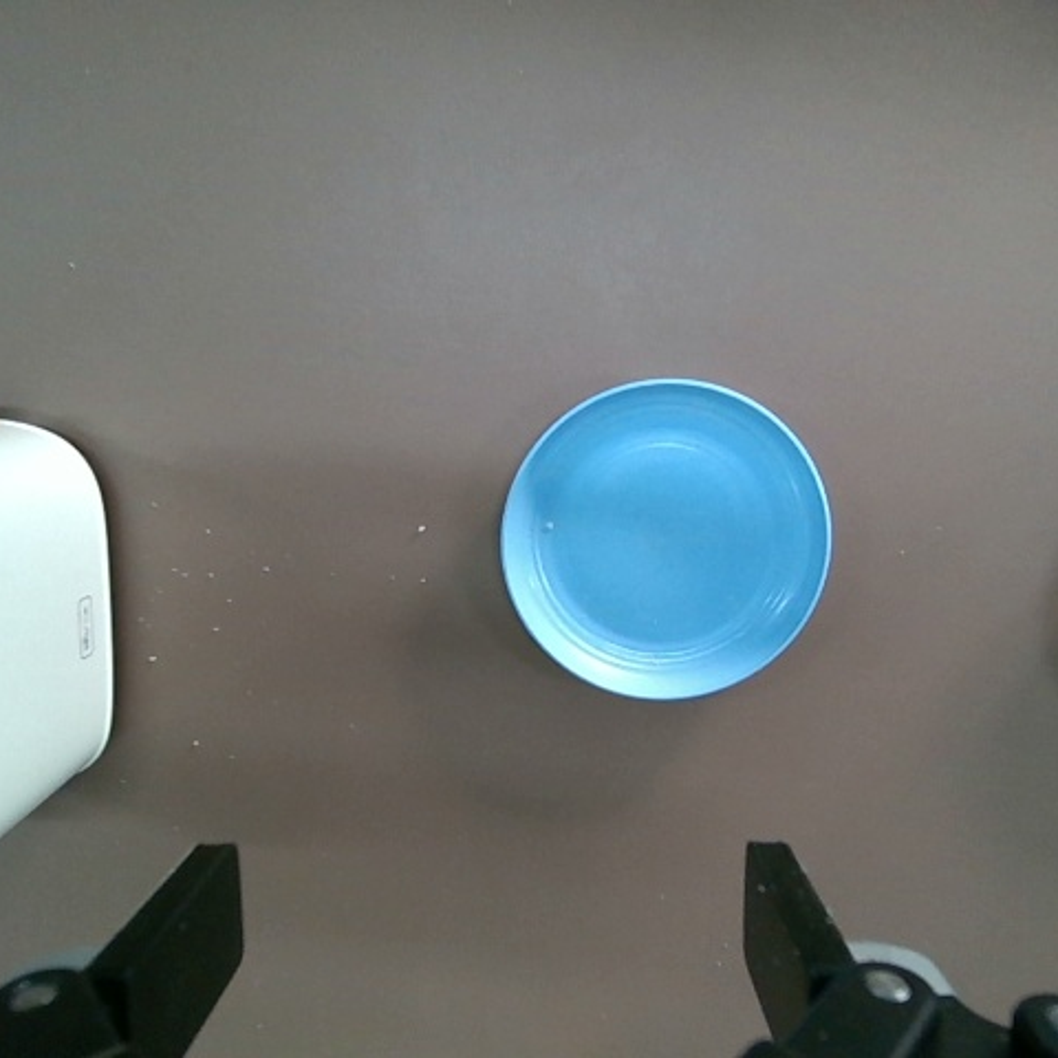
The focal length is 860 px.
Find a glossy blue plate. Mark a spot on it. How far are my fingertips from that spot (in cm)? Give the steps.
Where the fingertips would meet: at (495, 861), depth ~ 16.4 cm
Glossy blue plate: at (666, 536), depth ~ 53.4 cm
Forward = object depth - fingertip depth = 53.4 - 16.4 = 37.0 cm
Right of the fingertips ~ 8.3 cm
Down from the fingertips ~ -6.4 cm
Distance = sqrt(forward**2 + right**2 + down**2) = sqrt(37.0**2 + 8.3**2 + (-6.4)**2) = 38.5 cm
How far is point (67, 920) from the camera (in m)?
0.602
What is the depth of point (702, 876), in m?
0.592
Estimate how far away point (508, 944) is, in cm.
60.5
